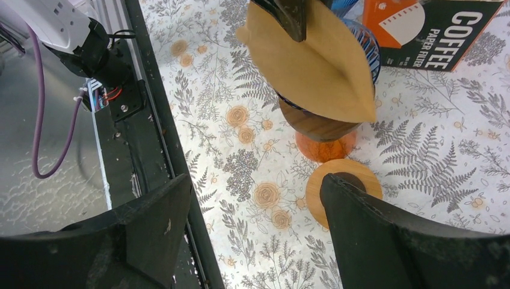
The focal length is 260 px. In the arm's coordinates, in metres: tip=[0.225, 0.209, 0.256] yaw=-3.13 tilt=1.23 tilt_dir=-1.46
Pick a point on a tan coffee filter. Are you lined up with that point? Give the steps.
Tan coffee filter: at (316, 69)
Where the gripper would land if lowered vertically: (301, 215)
Gap right in the image ≈ 0.039 m
Gap up in the image ≈ 0.084 m
Image right, in the arm's axes = (cos(yaw), sin(yaw)) = (cos(-3.13), sin(-3.13)) = (-1.000, -0.012)
Image up, in the arm's axes = (-sin(yaw), cos(yaw)) = (0.012, -1.000)
Move = gap right * image right + gap up * image up = 0.039 * (-1.000, -0.012) + 0.084 * (0.012, -1.000) = (-0.038, -0.084) m
New position = tip + move = (0.225, 0.209) + (-0.038, -0.084) = (0.187, 0.125) m
Distance to move = sqrt((-0.038)^2 + (-0.084)^2) = 0.092 m
Lined up (within 0.02 m)? 0.092 >= 0.02, so no
